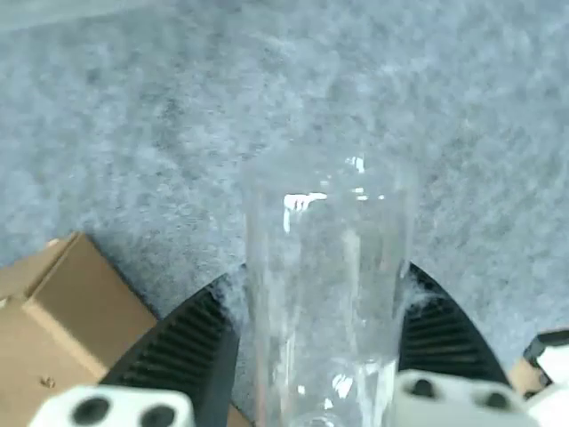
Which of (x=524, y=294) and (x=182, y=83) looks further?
(x=524, y=294)

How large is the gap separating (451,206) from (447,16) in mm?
71

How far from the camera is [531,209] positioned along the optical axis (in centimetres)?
16.5

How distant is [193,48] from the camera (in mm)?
130

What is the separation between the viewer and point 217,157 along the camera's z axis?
14.8cm

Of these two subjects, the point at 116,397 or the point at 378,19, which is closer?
the point at 116,397

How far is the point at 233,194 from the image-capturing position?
0.509 ft

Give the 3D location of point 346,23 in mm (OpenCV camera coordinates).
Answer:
(20, -60, 129)

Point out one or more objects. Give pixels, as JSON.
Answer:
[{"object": "clear bottle", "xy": [324, 294]}]

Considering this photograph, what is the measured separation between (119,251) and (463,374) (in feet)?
0.44

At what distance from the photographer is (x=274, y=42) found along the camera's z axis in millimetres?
130

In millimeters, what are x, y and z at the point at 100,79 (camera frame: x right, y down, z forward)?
(-61, -44, 133)

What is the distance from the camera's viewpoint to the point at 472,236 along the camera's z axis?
0.17m

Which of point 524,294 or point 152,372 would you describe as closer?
point 152,372

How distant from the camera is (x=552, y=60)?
0.14m

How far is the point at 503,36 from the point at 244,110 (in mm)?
90

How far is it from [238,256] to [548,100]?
130mm

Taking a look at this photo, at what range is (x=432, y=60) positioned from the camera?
135mm
